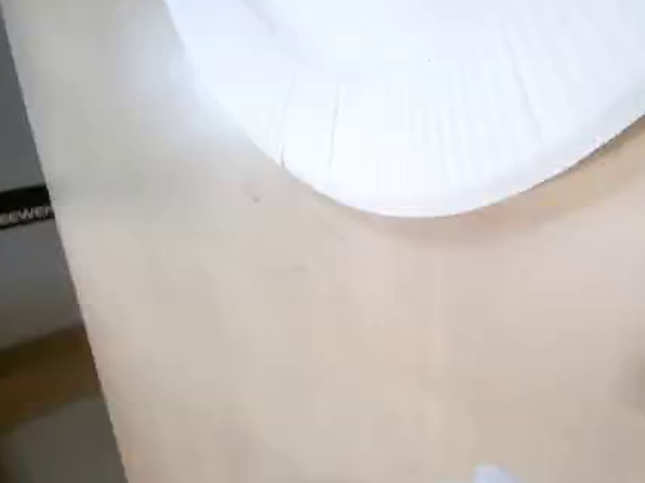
Range to the spot at (x=338, y=121)?

approximately 19.8 centimeters

Which one is less deep in the scene, the spot at (x=283, y=118) or the spot at (x=433, y=31)?

the spot at (x=433, y=31)

Which is nearer to us in this shot, the spot at (x=587, y=45) or the spot at (x=436, y=97)?

the spot at (x=587, y=45)

Which one is deeper in the image, the spot at (x=291, y=107) or the spot at (x=404, y=0)?

the spot at (x=291, y=107)

I'd like to know the distance between the spot at (x=283, y=118) and the spot at (x=404, y=0).

approximately 5.5 centimeters

